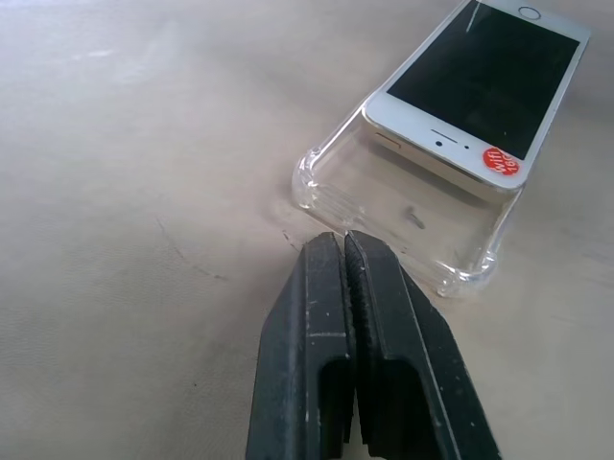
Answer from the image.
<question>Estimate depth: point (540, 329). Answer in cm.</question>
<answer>10.1cm</answer>
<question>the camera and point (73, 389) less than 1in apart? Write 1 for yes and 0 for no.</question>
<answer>0</answer>
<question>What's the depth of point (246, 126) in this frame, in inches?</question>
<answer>4.9in</answer>
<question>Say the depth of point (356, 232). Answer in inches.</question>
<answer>3.6in</answer>
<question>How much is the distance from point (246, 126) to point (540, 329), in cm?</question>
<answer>10.7cm</answer>
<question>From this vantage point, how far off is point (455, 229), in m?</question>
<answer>0.117m</answer>
